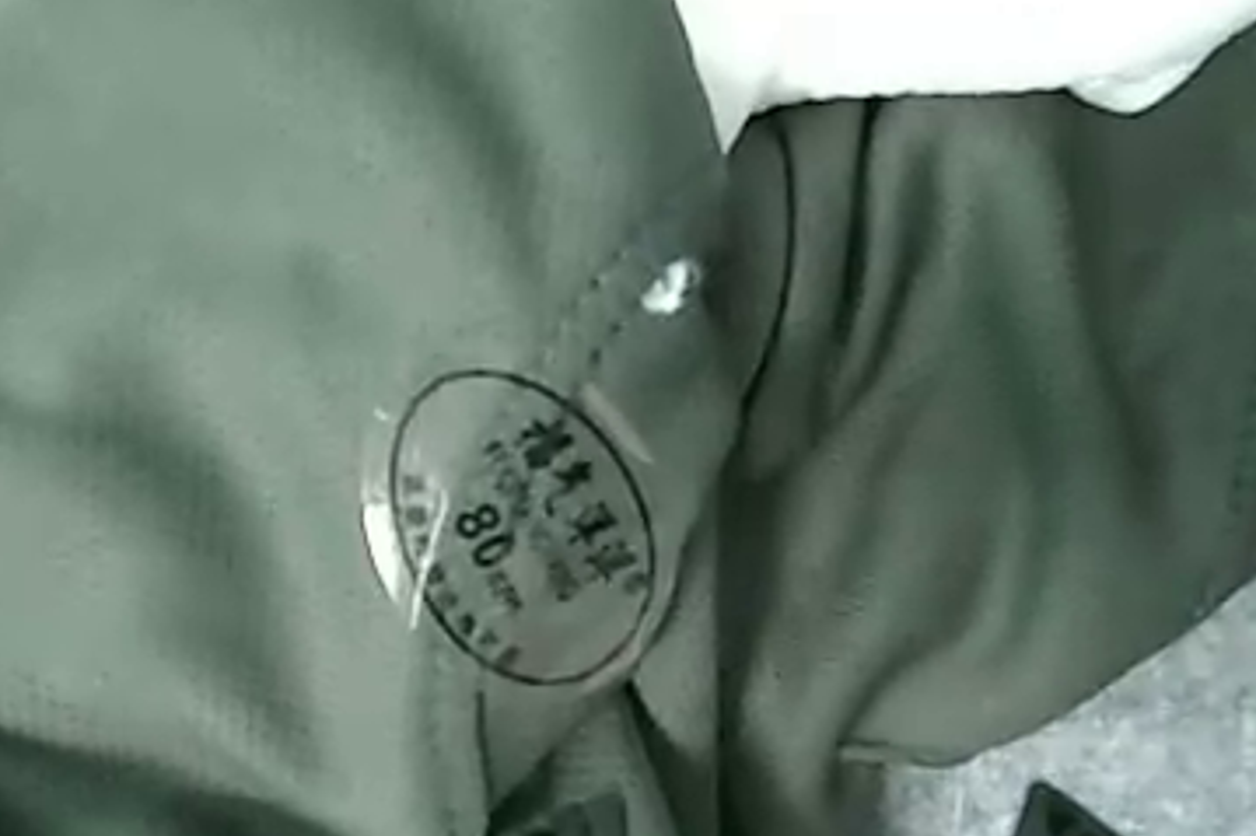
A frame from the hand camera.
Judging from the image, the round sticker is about 3.1 cm long.
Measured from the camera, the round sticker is 14.0 cm away.
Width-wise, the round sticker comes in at 2.2 cm.
